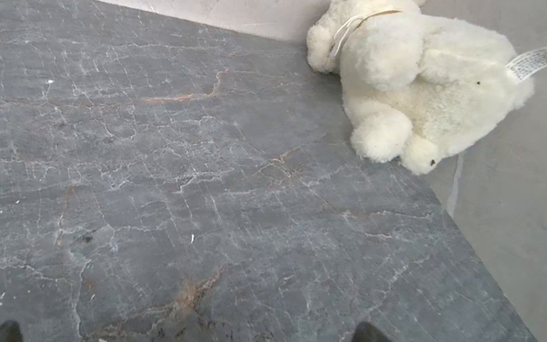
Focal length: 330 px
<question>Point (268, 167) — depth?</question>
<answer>Approx. 29.8 cm</answer>
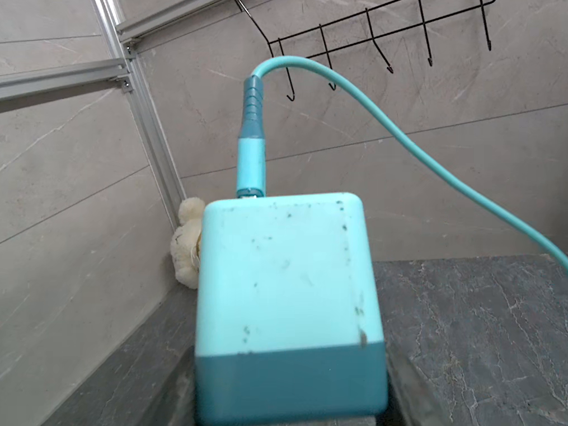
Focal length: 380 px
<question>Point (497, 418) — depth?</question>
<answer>Approx. 35.9 cm</answer>
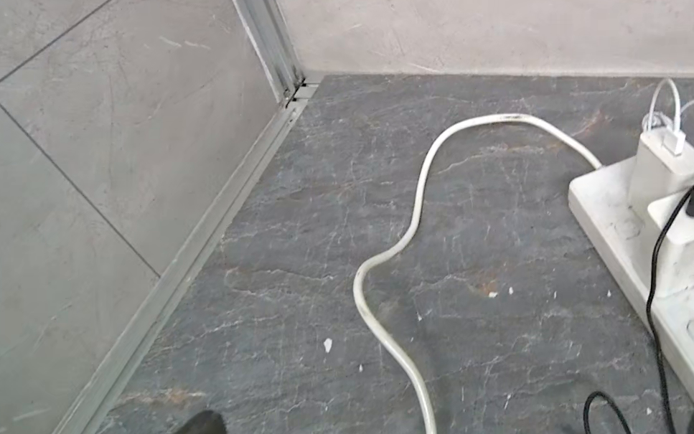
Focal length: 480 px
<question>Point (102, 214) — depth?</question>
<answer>Approx. 49.8 cm</answer>
